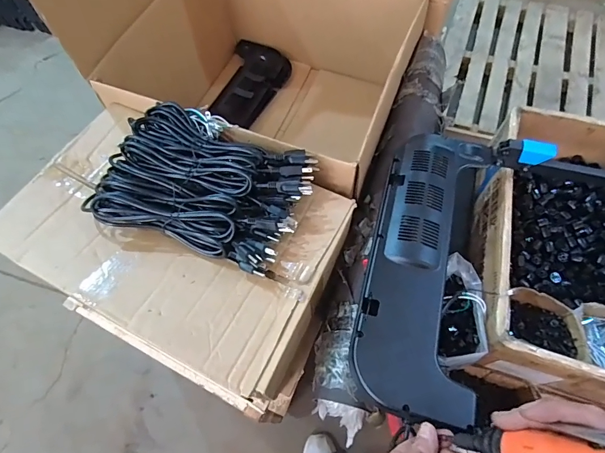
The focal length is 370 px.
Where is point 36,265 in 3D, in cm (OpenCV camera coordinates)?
(-41.9, 6.2, 56.4)

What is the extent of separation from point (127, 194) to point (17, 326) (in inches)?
46.48

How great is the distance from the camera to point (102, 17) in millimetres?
644

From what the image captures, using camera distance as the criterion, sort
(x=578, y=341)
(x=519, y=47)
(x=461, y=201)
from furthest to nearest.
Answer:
1. (x=519, y=47)
2. (x=461, y=201)
3. (x=578, y=341)

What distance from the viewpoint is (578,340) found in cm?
66.5

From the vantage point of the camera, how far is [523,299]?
73.8 centimetres

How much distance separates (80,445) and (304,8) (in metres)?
1.555

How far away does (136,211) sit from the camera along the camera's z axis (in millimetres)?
583

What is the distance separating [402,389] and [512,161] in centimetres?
46.0

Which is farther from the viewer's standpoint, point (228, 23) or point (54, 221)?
point (228, 23)

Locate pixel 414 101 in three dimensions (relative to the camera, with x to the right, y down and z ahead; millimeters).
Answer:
(239, -269, 796)

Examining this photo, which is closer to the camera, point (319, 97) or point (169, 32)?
point (169, 32)

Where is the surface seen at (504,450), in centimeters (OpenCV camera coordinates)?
(18.0, 20.0, 33.3)

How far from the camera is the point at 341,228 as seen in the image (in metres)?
0.597

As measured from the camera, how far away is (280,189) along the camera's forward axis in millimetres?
566

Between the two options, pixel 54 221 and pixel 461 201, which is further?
pixel 461 201

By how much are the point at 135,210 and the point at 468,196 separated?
2.435 ft

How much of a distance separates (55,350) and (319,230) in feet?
4.217

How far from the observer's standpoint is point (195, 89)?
3.412ft

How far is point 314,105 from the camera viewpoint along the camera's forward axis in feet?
3.445

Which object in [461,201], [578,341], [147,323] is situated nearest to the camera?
[147,323]

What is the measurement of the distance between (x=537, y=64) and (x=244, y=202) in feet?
6.789

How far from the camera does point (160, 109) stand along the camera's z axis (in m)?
0.632
